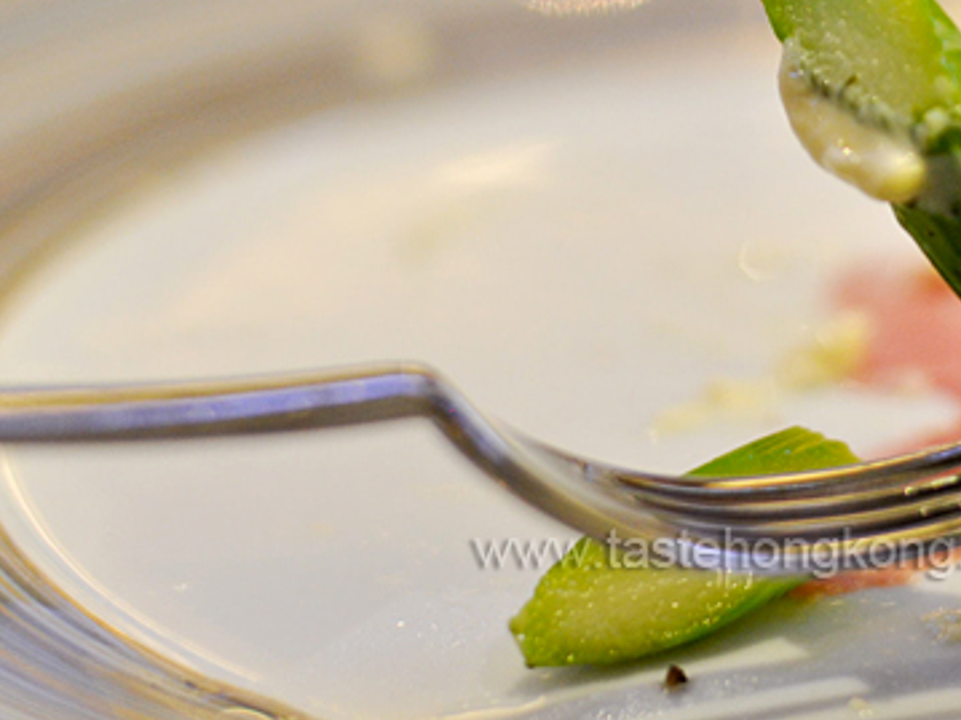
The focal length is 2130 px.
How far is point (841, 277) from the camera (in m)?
0.279
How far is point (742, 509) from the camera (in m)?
0.198
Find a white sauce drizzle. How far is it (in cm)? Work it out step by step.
Location: (847, 140)
Endpoints: (780, 78), (914, 196)
Span in the image = sqrt((914 - 780)^2 + (196 - 78)^2) = 179 px
Real span: about 1.6 cm
Depth = focal length * real span / span in the image = 2130 * 1.6 / 179 = 19.0 cm
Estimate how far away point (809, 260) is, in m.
0.283
